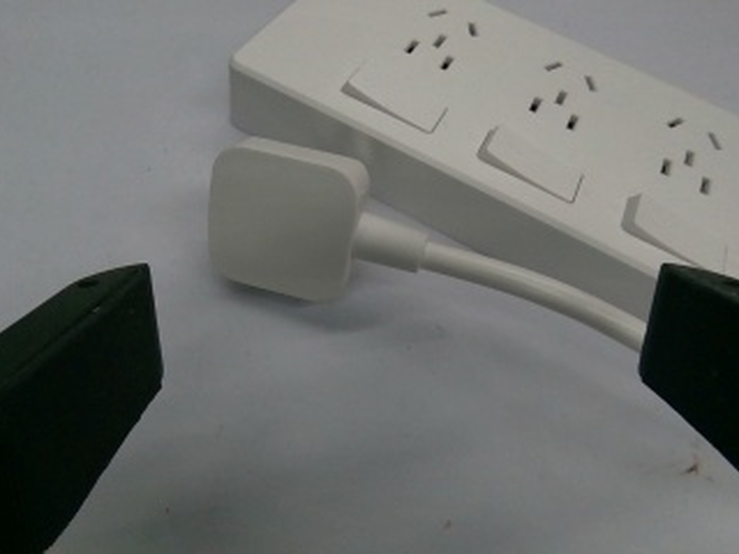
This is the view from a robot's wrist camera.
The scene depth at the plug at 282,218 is 12.2 cm.
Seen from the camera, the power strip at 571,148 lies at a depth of 15.2 cm.
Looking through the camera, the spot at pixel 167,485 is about 11.2 cm away.
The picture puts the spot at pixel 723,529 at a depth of 12.8 cm.
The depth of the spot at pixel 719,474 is 13.5 cm.
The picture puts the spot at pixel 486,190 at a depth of 14.0 cm.
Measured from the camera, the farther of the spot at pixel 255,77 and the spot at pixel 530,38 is the spot at pixel 530,38.
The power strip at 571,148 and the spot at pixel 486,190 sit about 3.5 cm from each other.
